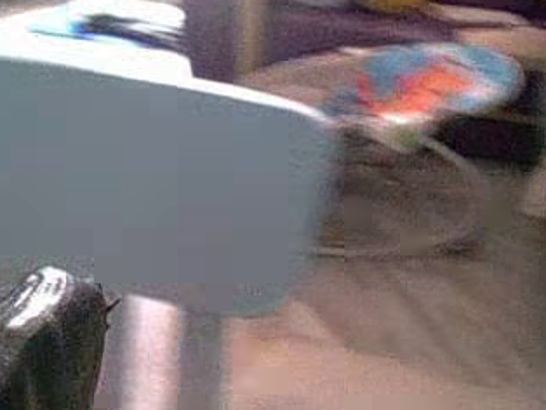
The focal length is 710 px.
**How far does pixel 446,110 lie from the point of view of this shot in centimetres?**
Approximately 140.5 cm.

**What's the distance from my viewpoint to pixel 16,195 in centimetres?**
Approximately 58.7 cm.

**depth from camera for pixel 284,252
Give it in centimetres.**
Approximately 55.0 cm.

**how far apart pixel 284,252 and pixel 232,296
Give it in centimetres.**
Approximately 6.0 cm.

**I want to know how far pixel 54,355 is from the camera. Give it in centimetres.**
Approximately 7.9 cm.

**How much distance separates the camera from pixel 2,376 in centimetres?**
Approximately 6.8 cm.

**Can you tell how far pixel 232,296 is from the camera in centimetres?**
Approximately 57.2 cm.

